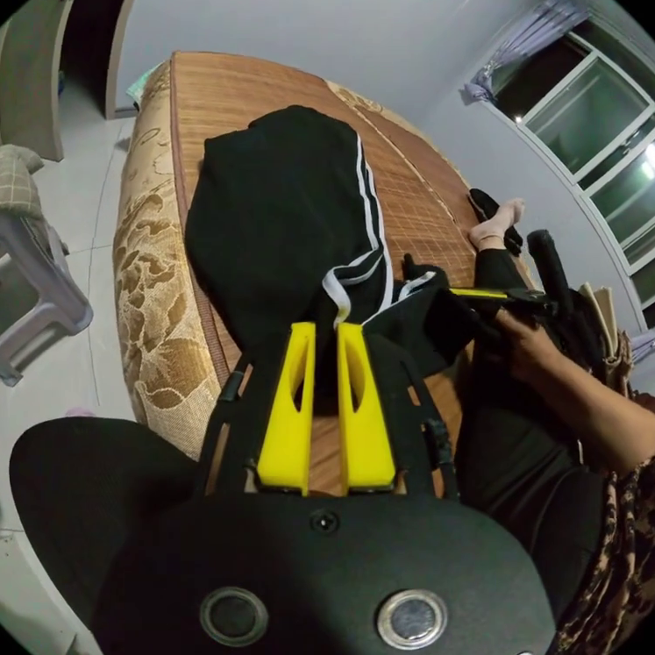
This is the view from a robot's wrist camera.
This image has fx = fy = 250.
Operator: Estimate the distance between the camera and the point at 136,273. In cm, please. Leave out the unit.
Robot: 27.2
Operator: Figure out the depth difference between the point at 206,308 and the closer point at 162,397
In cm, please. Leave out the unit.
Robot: 4.3
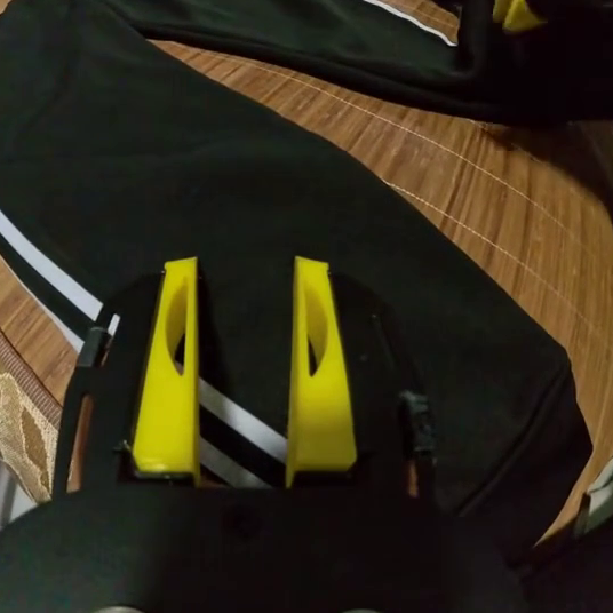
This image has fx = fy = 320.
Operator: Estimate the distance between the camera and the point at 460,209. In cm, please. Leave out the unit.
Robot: 26.0
